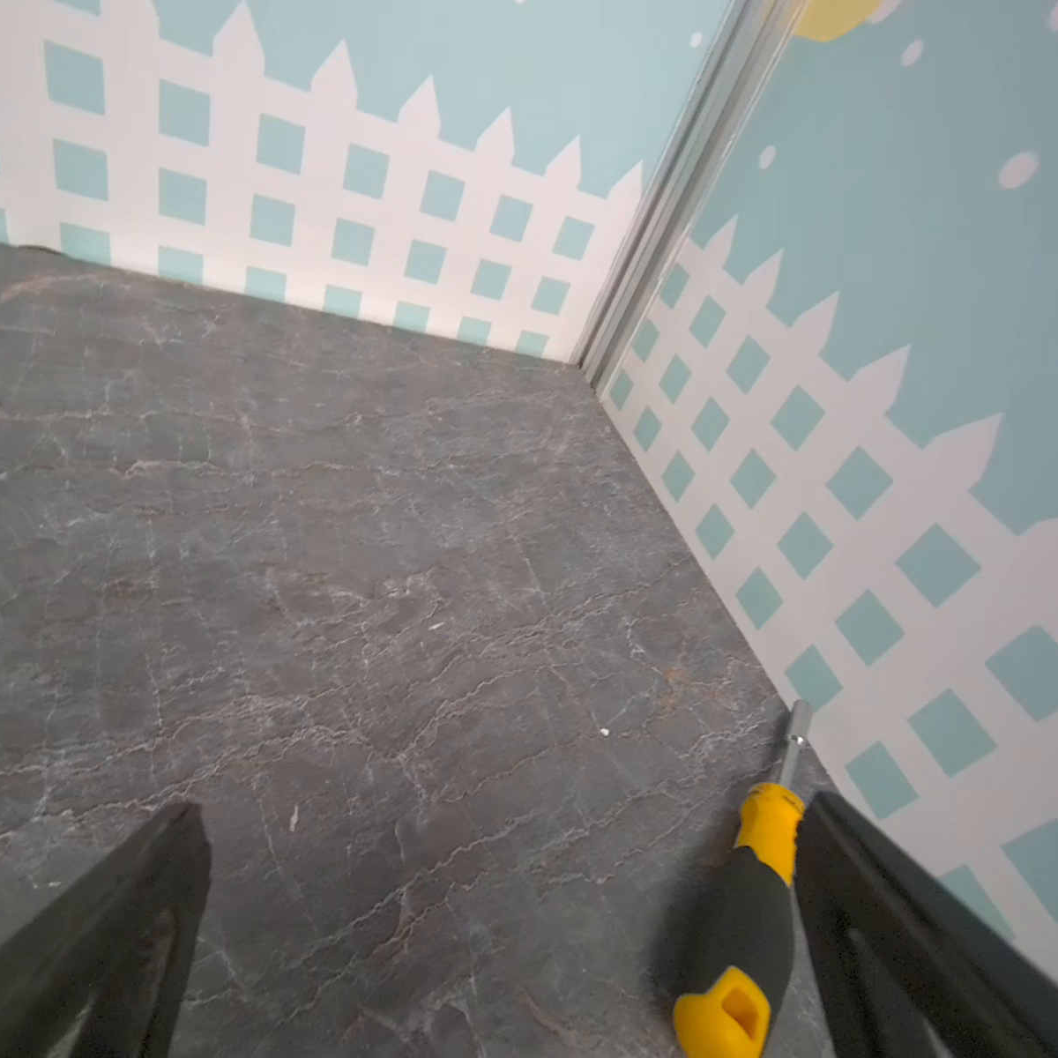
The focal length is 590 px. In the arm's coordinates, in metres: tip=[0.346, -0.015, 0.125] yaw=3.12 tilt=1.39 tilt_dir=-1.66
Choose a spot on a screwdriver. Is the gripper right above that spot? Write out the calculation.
Screwdriver: pixel (745, 905)
Where the gripper would land: (348, 1055)
Gap right in the picture: about 0.133 m
Gap up in the picture: about 0.045 m
Picture right, in the arm's axes = (cos(yaw), sin(yaw)) = (cos(3.12), sin(3.12)) = (-1.000, 0.022)
Picture up, in the arm's axes = (-sin(yaw), cos(yaw)) = (-0.022, -1.000)
Move = gap right * picture right + gap up * picture up = 0.133 * (-1.000, 0.022) + 0.045 * (-0.022, -1.000) = (-0.134, -0.042) m
New position = tip + move = (0.346, -0.015) + (-0.134, -0.042) = (0.212, -0.057) m
Length of the move = sqrt((-0.134)^2 + (-0.042)^2) = 0.140 m
Lined up (within 0.02 m)? 0.140 >= 0.02, so no
